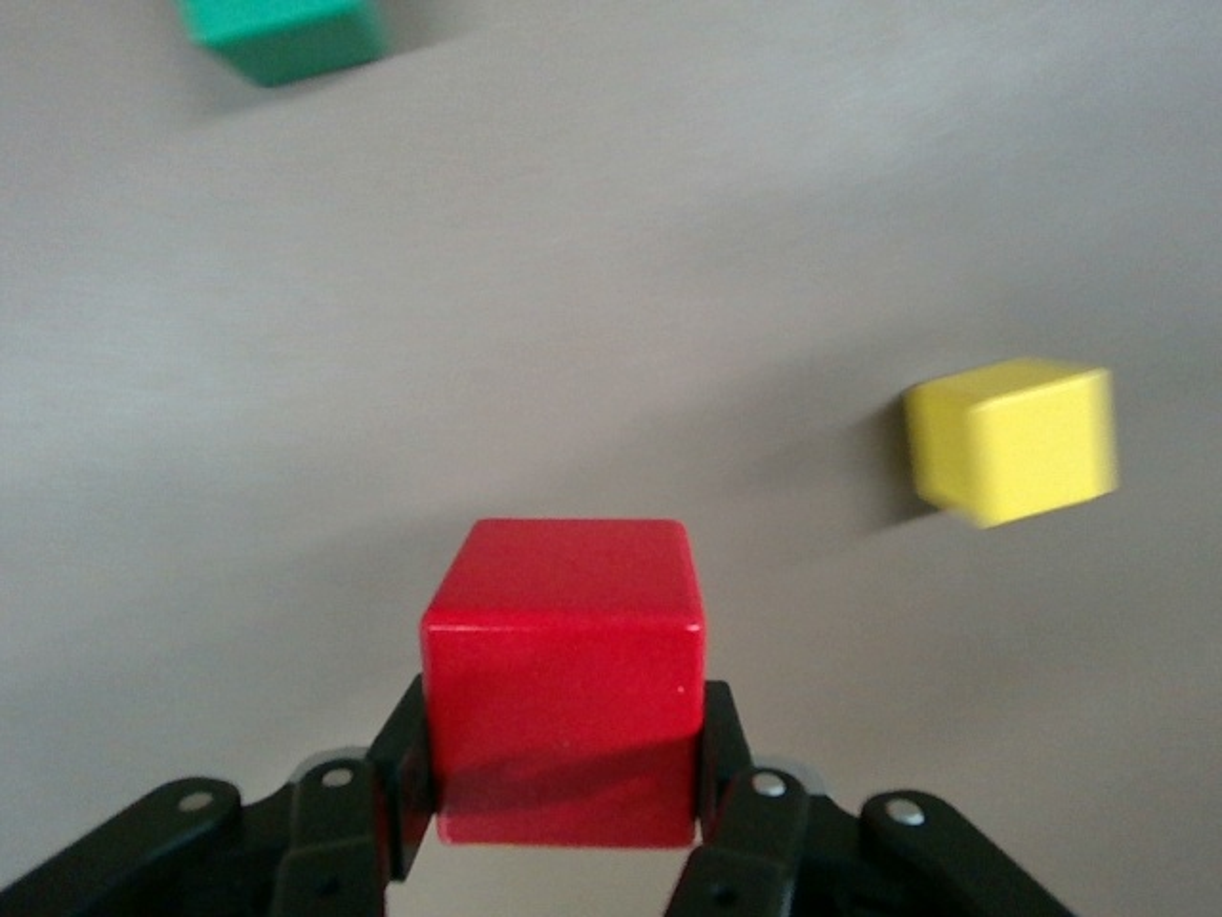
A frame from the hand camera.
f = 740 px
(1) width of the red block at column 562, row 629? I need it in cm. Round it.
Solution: 5 cm
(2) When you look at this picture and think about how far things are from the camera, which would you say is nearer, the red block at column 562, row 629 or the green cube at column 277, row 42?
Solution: the red block
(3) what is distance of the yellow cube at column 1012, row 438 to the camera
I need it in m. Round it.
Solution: 0.28 m
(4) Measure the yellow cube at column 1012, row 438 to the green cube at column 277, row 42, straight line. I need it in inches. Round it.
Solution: 11 in
